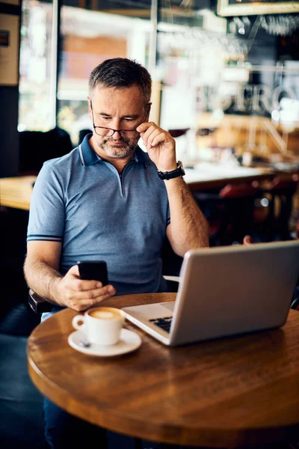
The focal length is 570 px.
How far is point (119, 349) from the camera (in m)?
1.296
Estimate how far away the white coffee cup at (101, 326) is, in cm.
127.9
